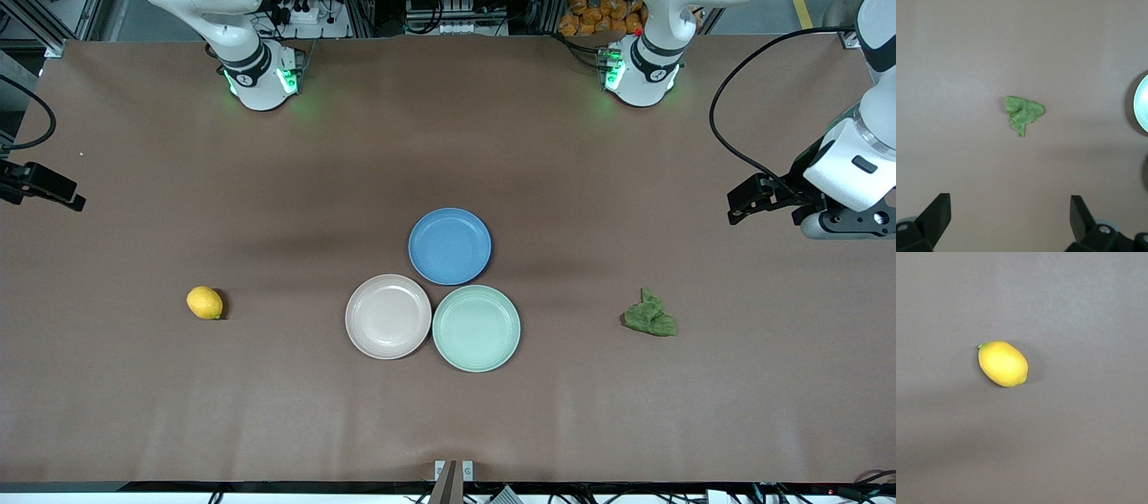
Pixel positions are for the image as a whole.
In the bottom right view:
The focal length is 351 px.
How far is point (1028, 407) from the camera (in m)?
0.60
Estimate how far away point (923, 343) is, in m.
0.59
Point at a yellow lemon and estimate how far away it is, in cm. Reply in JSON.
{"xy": [1004, 365], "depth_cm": 55.0}
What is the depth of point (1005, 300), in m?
0.58
